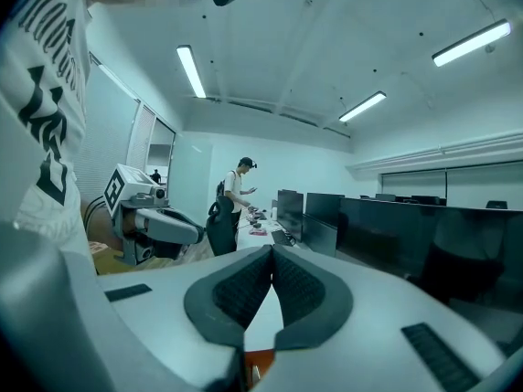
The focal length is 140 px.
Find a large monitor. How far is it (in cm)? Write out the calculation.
Position in the image: (291, 202)
Edges: (289, 232), (290, 191)
Size in the image = sqrt((290 - 289)^2 + (232 - 191)^2) = 41 px
Real size: about 36.9 cm
Depth = focal length * real size / size in the image = 140 * 36.9 / 41 = 126.0 cm
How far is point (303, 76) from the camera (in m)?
2.461
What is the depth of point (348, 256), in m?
0.425
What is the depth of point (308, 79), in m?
2.529
